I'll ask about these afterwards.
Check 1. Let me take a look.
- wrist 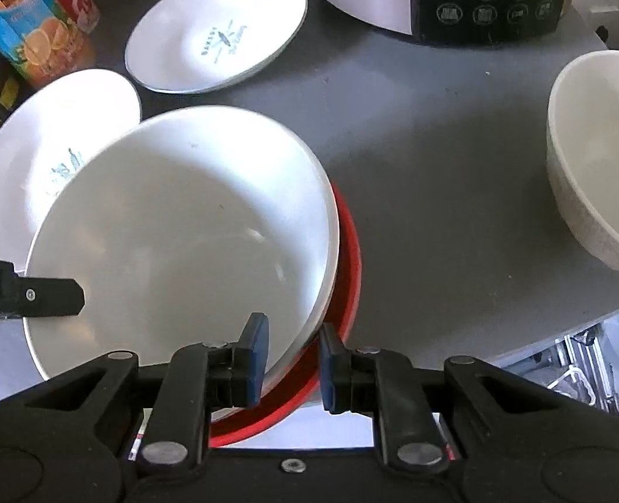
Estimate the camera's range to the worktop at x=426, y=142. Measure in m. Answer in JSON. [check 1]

{"answer_m": 0.303}

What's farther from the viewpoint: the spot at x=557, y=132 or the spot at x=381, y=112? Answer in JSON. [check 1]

{"answer": "spot at x=381, y=112"}

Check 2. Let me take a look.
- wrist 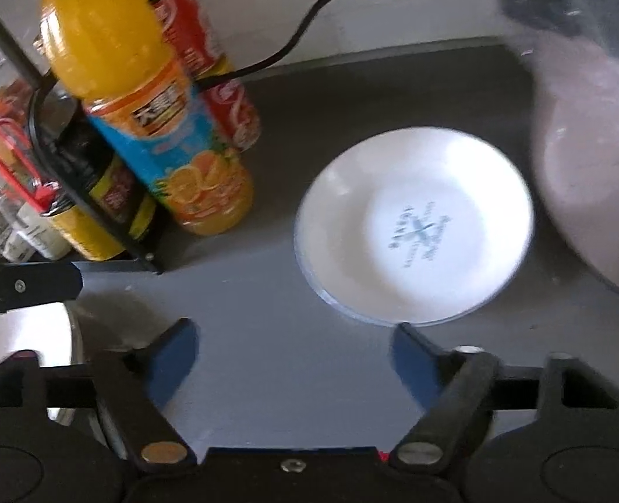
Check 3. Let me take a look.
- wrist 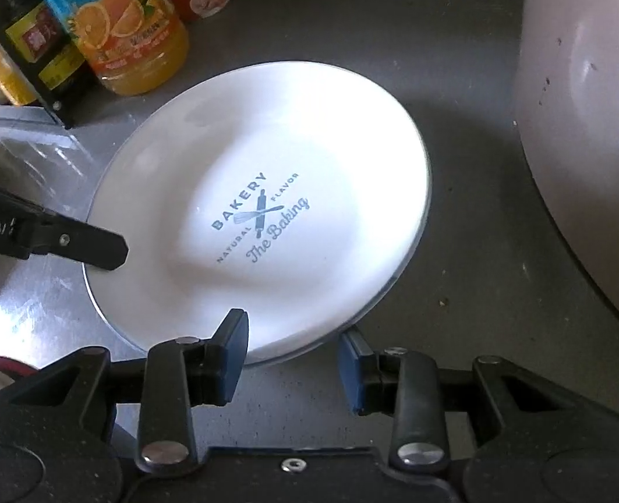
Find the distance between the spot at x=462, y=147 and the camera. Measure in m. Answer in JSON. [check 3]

{"answer_m": 0.226}

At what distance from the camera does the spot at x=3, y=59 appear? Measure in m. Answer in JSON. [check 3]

{"answer_m": 0.267}

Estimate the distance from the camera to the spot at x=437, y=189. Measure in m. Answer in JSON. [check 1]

{"answer_m": 0.289}

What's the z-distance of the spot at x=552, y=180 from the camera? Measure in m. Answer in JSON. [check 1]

{"answer_m": 0.228}

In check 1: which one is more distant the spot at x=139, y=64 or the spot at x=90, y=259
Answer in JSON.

{"answer": "spot at x=139, y=64"}

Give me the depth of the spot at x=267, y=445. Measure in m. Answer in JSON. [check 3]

{"answer_m": 0.179}

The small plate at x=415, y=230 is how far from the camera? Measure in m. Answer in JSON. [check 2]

{"answer_m": 0.336}

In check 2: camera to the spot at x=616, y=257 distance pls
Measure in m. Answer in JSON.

{"answer_m": 0.222}

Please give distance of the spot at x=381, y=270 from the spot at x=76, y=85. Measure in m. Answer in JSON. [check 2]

{"answer_m": 0.259}

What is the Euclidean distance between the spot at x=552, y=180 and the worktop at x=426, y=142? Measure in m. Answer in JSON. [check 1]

{"answer_m": 0.103}

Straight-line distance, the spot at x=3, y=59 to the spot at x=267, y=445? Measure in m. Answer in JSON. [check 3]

{"answer_m": 0.350}

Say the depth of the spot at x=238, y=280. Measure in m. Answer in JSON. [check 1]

{"answer_m": 0.209}

